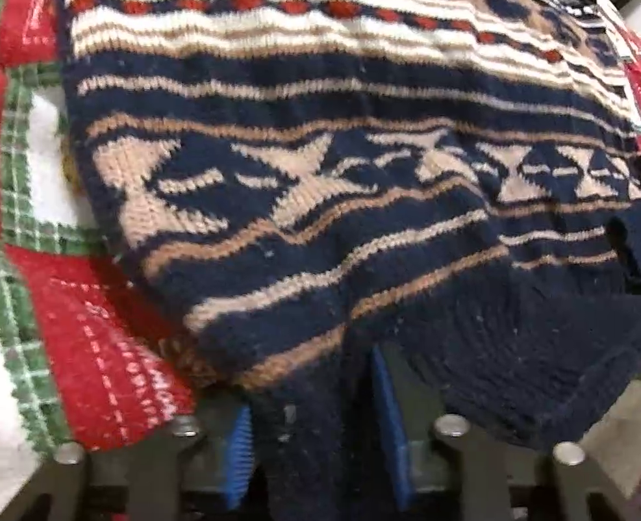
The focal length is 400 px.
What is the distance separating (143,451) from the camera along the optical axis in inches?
2.75

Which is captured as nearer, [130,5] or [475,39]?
[130,5]

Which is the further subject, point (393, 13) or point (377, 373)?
point (393, 13)

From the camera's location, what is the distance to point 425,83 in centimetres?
16.6

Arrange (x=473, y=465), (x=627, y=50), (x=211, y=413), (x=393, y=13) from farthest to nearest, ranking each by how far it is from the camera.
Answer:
(x=627, y=50) → (x=393, y=13) → (x=211, y=413) → (x=473, y=465)

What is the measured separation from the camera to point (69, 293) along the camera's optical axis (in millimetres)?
103

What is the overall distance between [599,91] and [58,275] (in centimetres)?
36.0

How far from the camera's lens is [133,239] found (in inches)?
4.00

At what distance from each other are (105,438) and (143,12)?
0.487ft

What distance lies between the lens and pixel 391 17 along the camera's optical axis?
16.1 centimetres

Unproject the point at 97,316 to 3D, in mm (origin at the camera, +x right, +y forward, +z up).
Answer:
(-67, 105, -17)

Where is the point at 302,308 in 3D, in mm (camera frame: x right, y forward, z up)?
(-5, 113, -14)

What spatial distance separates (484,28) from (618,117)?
17.3 cm

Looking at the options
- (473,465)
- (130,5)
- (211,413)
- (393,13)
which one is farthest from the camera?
(393,13)

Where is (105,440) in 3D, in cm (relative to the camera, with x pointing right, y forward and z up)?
(-6.0, 9.1, -5.1)

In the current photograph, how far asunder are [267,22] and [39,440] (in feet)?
0.54

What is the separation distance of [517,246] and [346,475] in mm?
130

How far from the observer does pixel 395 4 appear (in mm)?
164

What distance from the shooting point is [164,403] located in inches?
4.02

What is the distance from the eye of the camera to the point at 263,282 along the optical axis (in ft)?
0.36

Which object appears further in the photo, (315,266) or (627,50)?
(627,50)

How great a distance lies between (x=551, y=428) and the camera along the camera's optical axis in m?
0.11

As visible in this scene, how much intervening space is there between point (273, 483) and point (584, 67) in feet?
1.11
